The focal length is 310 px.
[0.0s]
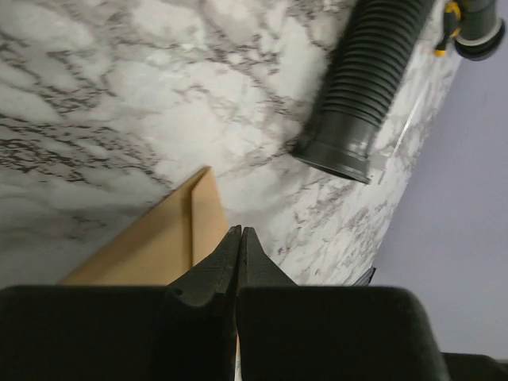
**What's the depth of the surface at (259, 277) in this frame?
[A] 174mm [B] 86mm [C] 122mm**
B

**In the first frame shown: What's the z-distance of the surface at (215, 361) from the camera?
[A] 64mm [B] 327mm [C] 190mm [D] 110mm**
A

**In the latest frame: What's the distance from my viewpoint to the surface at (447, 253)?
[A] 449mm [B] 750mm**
B

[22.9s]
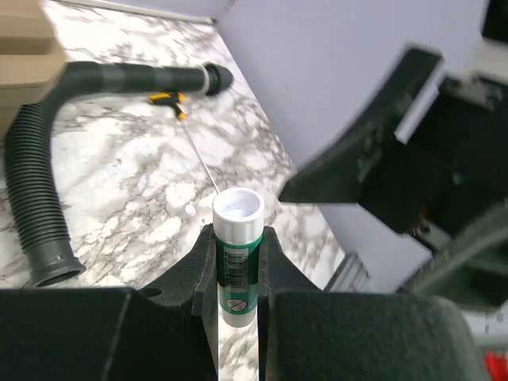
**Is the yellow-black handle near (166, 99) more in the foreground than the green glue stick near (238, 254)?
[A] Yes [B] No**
B

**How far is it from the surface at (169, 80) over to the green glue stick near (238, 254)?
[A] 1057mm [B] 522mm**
B

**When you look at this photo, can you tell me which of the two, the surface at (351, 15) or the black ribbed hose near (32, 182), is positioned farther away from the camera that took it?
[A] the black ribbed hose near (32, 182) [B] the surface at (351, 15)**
B

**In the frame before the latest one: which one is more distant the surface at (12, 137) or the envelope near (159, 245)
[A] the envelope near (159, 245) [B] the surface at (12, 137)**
A

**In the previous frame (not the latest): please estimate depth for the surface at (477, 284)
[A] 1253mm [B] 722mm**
B

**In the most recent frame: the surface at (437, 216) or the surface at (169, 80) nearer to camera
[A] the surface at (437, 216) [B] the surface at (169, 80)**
A

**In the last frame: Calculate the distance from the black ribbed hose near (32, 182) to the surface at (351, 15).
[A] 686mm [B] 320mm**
A

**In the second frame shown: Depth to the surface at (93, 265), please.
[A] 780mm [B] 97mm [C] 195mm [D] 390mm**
D

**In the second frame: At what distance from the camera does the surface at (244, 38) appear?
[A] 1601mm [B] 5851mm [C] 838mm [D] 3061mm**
C

